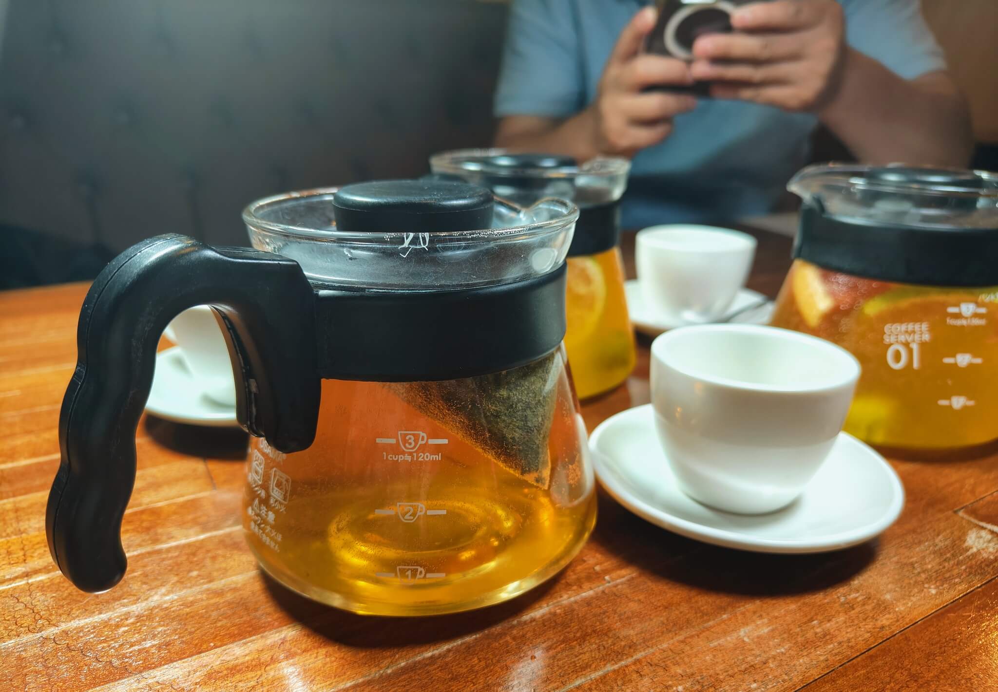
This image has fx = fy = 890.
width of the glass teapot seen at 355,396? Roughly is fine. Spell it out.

fifteen centimetres

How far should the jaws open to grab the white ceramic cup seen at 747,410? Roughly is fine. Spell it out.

seven centimetres

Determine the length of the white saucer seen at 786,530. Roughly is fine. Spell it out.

eleven centimetres

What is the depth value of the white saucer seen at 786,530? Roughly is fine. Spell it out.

thirty-two centimetres

